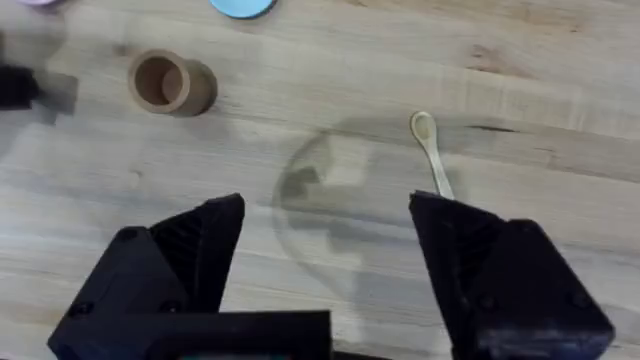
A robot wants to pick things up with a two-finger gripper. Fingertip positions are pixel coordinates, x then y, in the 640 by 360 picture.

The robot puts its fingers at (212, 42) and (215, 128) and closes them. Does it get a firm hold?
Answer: No

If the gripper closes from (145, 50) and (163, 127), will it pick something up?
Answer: Yes

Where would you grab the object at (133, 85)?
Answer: [[163, 125], [186, 47]]

